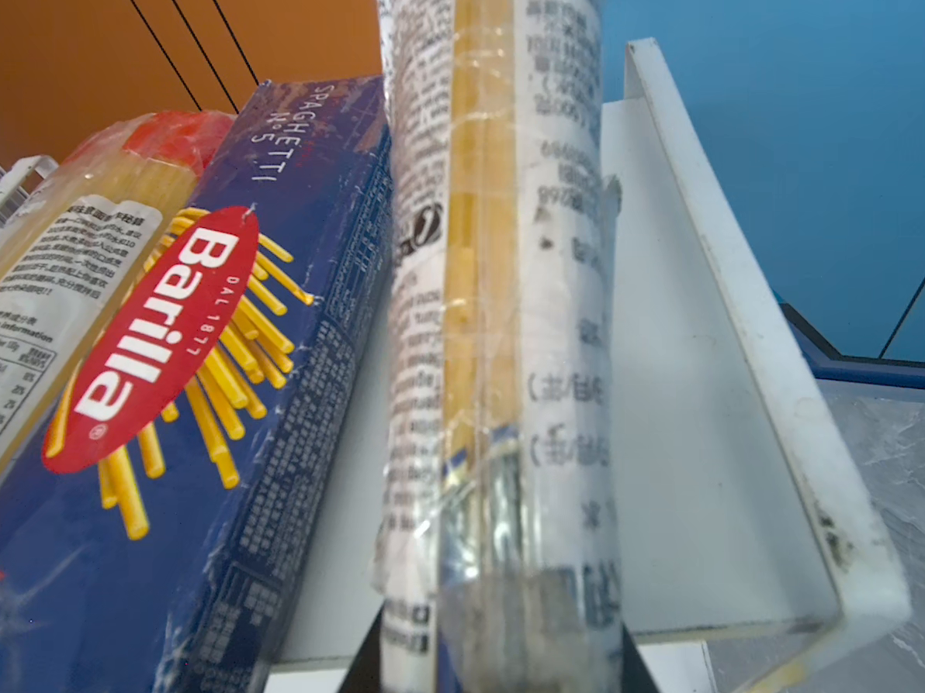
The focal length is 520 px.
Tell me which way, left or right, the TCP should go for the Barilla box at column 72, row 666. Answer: left
